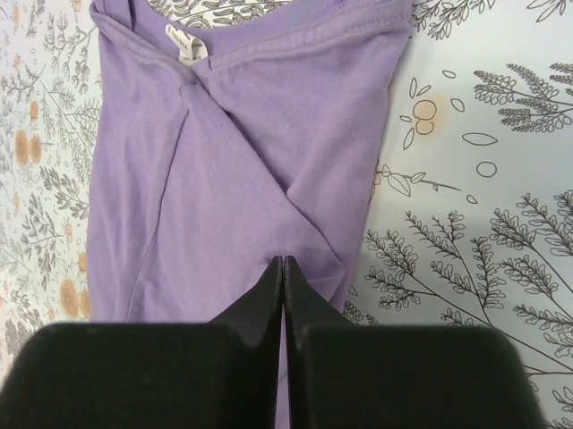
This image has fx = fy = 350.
<question>The spot at pixel (259, 113) and the spot at pixel (52, 263): which of them is farther from the lens?</question>
<answer>The spot at pixel (52, 263).</answer>
<question>Give the pixel coordinates of the small label.</question>
<answer>(183, 40)</answer>
